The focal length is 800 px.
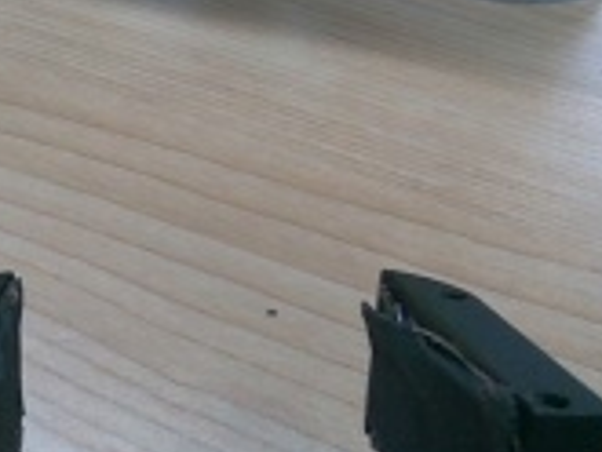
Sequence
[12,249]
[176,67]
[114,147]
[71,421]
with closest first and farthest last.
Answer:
[71,421]
[12,249]
[114,147]
[176,67]

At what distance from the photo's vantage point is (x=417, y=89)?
0.682 feet

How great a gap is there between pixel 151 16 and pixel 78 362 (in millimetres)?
118

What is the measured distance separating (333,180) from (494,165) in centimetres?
3.5

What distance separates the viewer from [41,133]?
0.642ft

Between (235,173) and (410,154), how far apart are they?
0.04 meters

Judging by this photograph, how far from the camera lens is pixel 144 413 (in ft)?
0.47

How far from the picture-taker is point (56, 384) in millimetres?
146

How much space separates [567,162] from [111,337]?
0.11 metres

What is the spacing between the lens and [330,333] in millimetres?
157

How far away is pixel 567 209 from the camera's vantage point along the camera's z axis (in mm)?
181

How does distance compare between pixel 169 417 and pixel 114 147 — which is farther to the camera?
pixel 114 147

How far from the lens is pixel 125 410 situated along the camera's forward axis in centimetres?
14.3

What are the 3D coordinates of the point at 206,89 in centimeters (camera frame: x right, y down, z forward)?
(-2.5, -3.5, 20.8)

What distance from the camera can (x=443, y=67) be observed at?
214mm

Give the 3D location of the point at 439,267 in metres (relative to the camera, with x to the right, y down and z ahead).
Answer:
(0.027, 0.009, 0.169)

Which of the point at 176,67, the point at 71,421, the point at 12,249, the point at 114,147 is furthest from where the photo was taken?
the point at 176,67

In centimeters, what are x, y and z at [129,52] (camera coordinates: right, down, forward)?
(-4.8, -4.8, 21.8)

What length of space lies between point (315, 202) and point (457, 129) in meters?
0.04

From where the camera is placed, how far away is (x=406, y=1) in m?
0.23

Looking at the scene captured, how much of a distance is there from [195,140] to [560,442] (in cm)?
13.6

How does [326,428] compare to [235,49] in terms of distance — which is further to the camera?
[235,49]

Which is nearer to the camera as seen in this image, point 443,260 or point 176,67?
point 443,260
